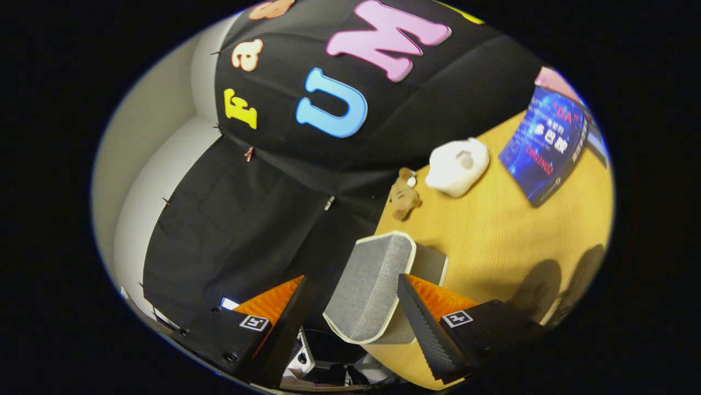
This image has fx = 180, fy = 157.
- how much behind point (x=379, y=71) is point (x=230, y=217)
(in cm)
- Roughly 53.4 cm farther from the camera.
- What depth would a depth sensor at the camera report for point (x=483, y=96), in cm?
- I'd estimate 36.0 cm.
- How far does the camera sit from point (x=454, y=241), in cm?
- Maybe 39.9 cm.
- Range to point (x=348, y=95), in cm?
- The camera is 57.2 cm from point (x=348, y=95).
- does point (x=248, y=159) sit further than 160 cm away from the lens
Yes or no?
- no
